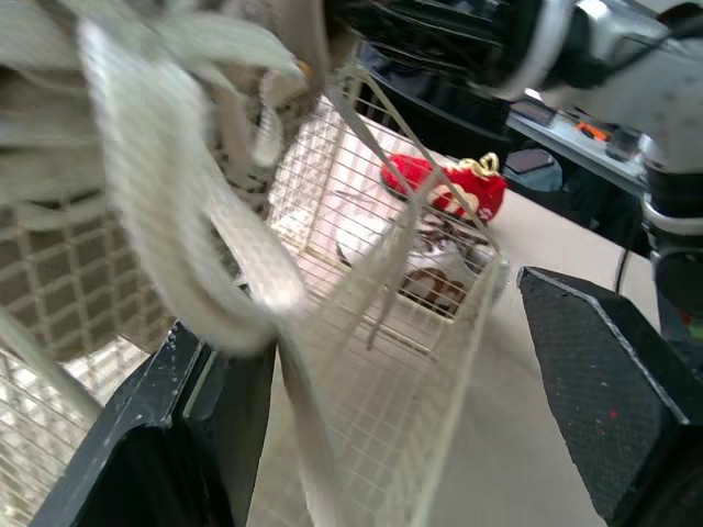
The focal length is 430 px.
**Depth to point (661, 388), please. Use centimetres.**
5.9 cm

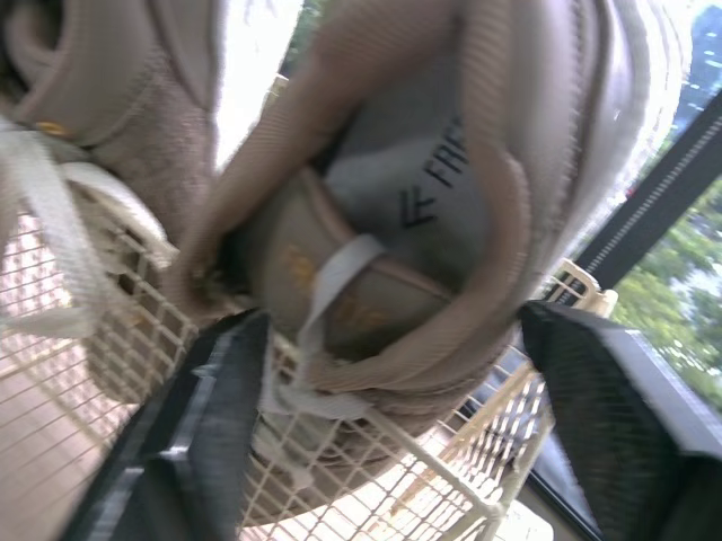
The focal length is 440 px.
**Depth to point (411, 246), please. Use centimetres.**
10.9 cm

